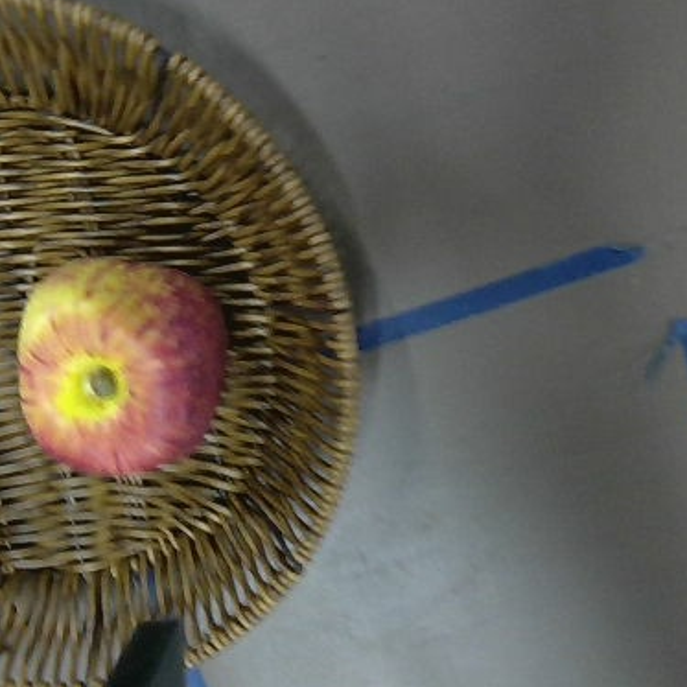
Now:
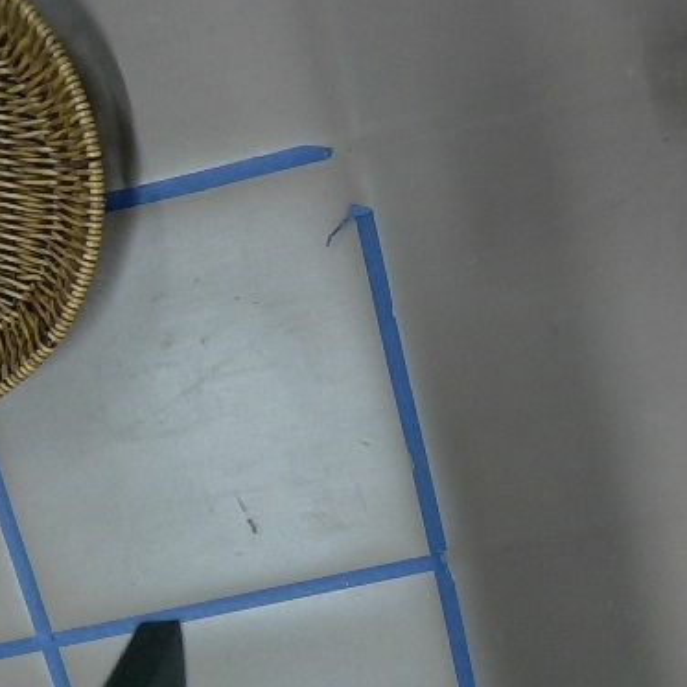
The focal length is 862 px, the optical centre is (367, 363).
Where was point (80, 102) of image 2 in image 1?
[315, 233]
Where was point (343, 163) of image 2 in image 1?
[659, 264]
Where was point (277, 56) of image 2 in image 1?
[564, 125]
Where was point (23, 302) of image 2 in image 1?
[234, 495]
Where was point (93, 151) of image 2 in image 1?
[339, 300]
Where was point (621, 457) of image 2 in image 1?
out of view
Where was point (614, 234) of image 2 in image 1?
out of view
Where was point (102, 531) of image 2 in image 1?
out of view
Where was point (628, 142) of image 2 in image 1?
out of view
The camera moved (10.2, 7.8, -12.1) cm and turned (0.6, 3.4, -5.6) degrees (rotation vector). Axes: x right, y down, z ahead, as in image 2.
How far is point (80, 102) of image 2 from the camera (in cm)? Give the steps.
In image 1: (315, 233)
Lens distortion: small
With the camera's turn undone = (315, 233) rotated by (-0.6, -3.4, 5.6) degrees = (276, 235)
Disparity in x = 276 − 80 = 196 px
Pixels from centre = 276 − 367 = -91 px
Depth = (focal length × move right − pixels from centre × move ahead) ÷ disparity = (862 × 10.2 − (-91) × (-12.1)) ÷ 196 = (8792.4 − 1101.1) ÷ 196 = 7691.3 ÷ 196 = 39.2 cm
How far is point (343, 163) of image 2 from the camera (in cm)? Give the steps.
In image 1: (659, 264)
Lens distortion: small
With the camera's turn undone = (659, 264) rotated by (-0.6, -3.4, 5.6) degrees = (610, 301)
Disparity in x = 610 − 343 = 267 px
Pixels from centre = 610 − 367 = 243 px
Depth = (focal length × move right − pixels from centre × move ahead) ÷ disparity = (862 × 10.2 − 243 × (-12.1)) ÷ 267 = (8792.4 − (-2940.3)) ÷ 267 = 11732.7 ÷ 267 = 43.9 cm
